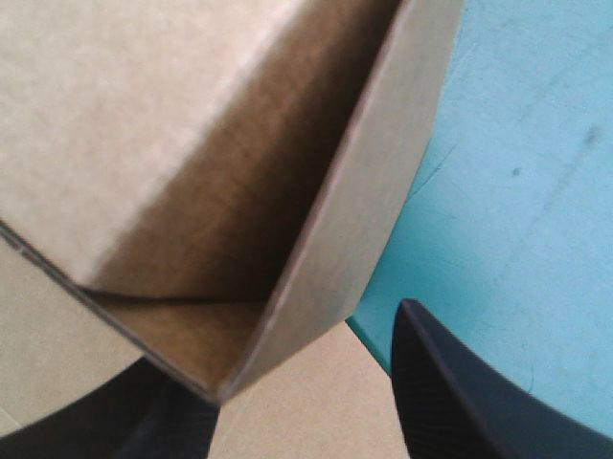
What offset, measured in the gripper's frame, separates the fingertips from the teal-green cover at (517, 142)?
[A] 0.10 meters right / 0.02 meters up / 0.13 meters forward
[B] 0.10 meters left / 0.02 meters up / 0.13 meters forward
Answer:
A
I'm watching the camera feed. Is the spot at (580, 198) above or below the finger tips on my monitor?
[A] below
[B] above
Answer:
B
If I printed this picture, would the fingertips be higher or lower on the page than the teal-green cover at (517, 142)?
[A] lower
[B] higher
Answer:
A
